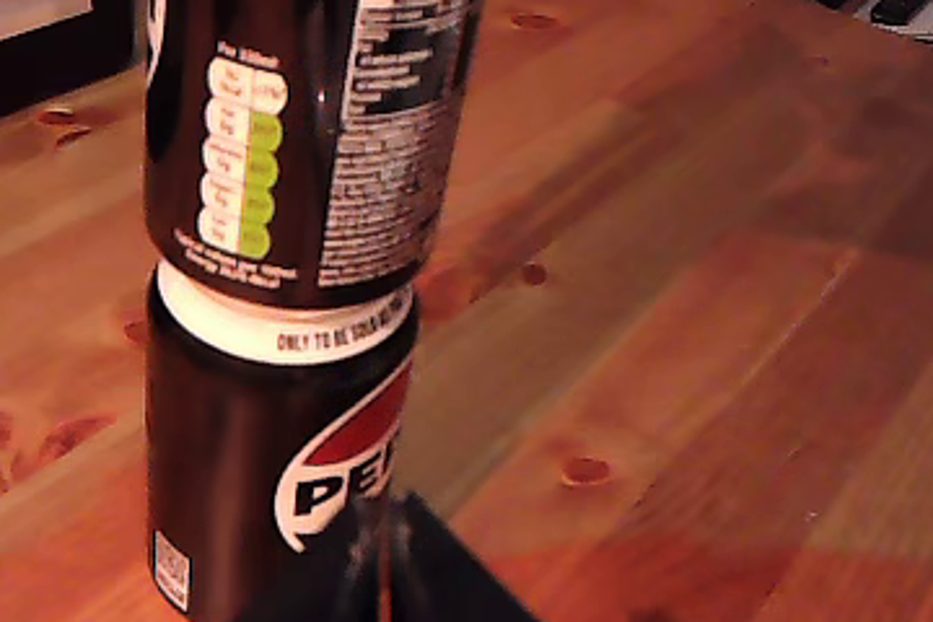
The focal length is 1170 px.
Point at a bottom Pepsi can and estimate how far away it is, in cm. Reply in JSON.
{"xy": [276, 405], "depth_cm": 25.5}
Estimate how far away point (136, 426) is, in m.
0.374
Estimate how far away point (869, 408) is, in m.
0.416
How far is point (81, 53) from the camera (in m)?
0.528
